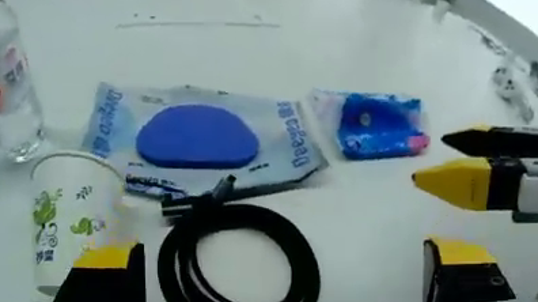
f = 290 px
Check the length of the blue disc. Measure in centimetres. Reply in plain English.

Estimated 10.9 cm.

